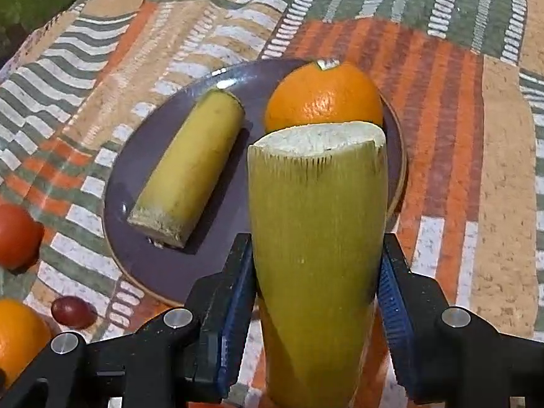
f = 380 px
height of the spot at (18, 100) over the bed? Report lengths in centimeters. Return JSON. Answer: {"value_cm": 1.8}
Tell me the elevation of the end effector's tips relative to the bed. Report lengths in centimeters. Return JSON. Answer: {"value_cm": 5.7}
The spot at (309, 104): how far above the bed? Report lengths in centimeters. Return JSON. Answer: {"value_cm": 4.4}
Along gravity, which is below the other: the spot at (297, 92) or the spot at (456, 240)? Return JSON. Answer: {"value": "spot at (456, 240)"}
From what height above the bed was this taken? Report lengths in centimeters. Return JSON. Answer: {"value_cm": 17.8}
